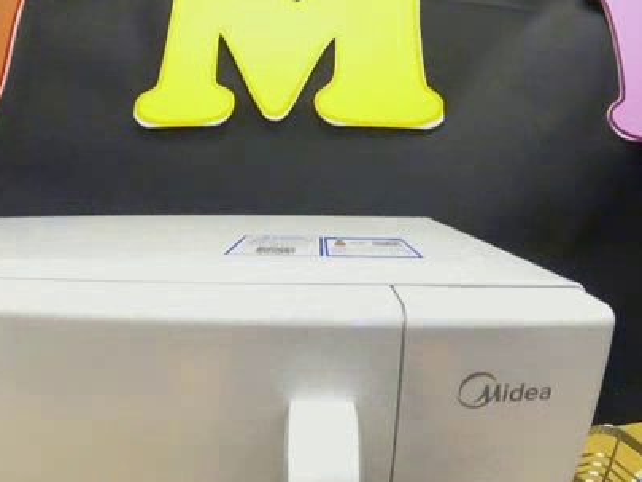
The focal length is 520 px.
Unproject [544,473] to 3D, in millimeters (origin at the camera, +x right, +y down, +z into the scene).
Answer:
(78, 91, 148)

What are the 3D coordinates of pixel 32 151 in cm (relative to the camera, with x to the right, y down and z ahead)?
(-33.3, -12.4, 51.4)

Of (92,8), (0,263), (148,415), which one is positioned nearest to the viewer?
(148,415)

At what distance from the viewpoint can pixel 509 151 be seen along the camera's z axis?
55.4 centimetres

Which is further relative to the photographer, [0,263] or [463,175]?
[463,175]

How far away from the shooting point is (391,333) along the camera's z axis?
5.47 inches

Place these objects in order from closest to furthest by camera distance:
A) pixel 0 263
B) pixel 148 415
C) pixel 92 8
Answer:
1. pixel 148 415
2. pixel 0 263
3. pixel 92 8

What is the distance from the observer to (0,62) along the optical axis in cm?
49.6

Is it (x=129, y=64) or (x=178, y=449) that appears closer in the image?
(x=178, y=449)

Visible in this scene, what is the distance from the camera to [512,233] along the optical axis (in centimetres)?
55.7

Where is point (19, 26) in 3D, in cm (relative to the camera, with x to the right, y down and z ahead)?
(-37.3, -31.2, 49.8)

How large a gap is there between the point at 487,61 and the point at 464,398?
20.90 inches

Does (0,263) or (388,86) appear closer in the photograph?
(0,263)

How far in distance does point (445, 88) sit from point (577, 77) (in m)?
0.179

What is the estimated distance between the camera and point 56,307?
138 millimetres

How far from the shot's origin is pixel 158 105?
533mm

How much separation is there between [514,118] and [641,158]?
187mm

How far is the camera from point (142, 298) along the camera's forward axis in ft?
0.464

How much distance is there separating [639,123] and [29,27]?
30.54 inches

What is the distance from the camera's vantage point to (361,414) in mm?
143

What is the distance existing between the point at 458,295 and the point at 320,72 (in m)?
0.466

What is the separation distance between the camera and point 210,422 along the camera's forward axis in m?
0.142

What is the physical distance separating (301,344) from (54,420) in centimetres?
9.0
